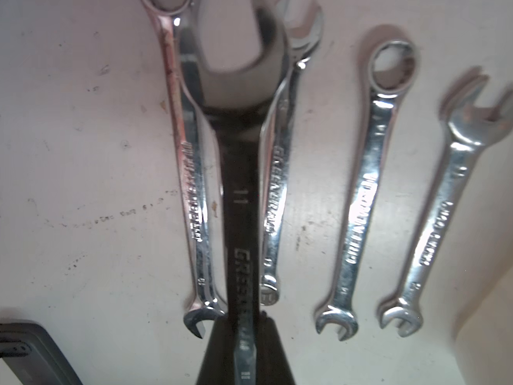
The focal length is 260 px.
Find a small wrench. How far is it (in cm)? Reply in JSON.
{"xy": [477, 126], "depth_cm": 12.3}
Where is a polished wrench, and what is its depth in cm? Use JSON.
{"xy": [304, 42], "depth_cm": 12.1}
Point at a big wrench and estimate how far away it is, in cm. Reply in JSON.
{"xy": [170, 21], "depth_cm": 12.5}
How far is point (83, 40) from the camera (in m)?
0.14
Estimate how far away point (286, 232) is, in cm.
16.1
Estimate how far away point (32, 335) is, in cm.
23.0
